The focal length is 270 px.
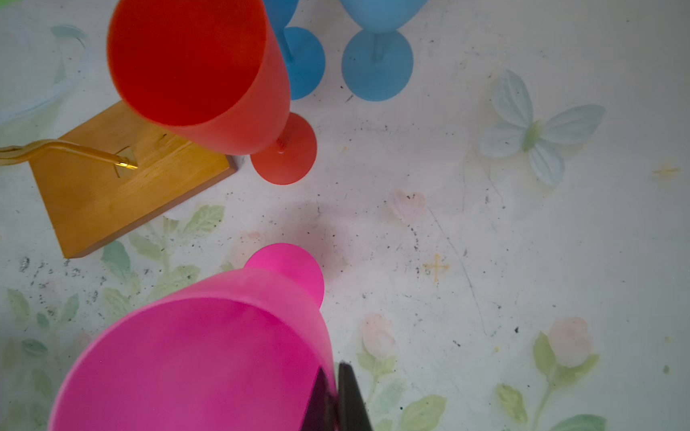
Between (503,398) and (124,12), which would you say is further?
(503,398)

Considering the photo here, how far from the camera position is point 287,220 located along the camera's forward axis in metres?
0.29

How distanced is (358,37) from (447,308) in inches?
11.14

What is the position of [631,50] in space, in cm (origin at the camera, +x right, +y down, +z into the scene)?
(27.6, -14.9, 27.9)

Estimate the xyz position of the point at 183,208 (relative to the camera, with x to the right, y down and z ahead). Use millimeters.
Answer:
(-184, -7, 301)

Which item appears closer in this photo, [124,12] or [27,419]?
[124,12]

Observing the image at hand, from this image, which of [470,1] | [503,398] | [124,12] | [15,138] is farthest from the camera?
[15,138]

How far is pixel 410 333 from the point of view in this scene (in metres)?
0.28

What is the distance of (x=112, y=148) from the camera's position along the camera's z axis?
289 millimetres

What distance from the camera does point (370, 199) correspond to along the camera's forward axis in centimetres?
28.8

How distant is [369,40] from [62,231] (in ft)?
1.28

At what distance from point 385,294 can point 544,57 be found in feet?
0.90

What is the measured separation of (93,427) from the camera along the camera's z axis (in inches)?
2.99

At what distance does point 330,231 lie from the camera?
0.947 feet

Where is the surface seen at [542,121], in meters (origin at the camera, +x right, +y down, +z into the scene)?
(0.196, -0.087, 0.281)

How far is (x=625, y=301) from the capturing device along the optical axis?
267 millimetres

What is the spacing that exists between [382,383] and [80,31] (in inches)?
20.39

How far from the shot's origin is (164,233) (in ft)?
0.99

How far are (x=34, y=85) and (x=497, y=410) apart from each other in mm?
631

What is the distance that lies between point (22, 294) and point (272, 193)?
332 millimetres

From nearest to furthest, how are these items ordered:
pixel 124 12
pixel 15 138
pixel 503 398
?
pixel 124 12, pixel 503 398, pixel 15 138

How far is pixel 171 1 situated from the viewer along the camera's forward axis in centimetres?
15.2
